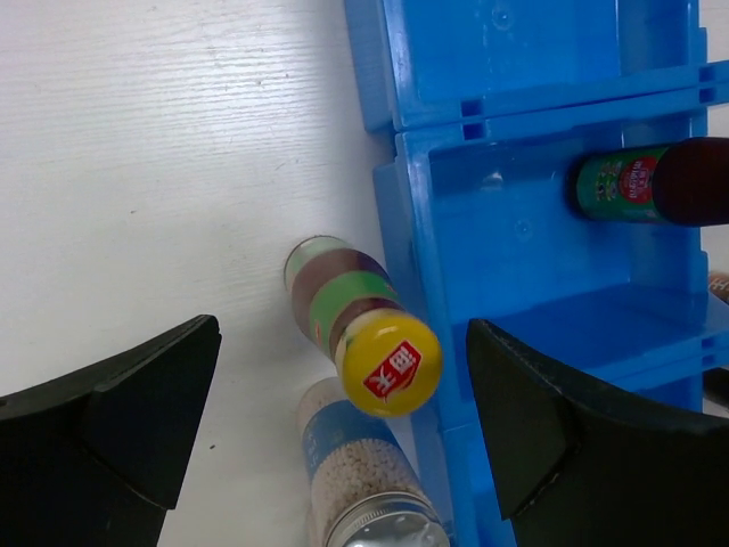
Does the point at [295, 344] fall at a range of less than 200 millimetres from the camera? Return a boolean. False
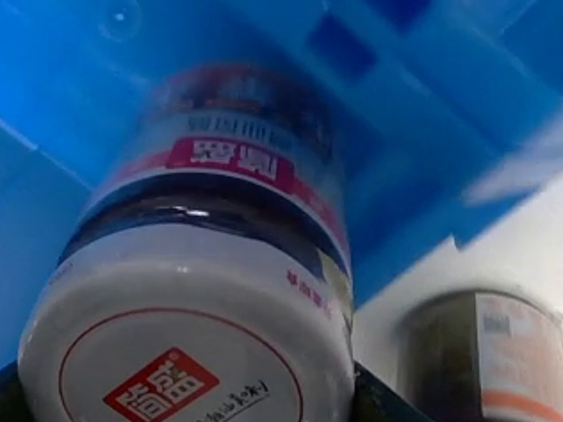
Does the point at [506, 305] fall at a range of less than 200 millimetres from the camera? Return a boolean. False
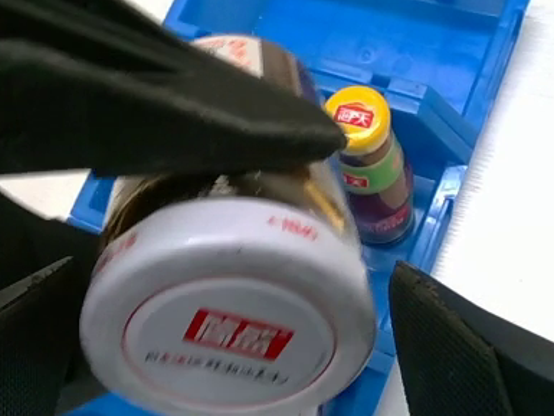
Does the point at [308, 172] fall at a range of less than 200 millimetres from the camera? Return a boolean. True
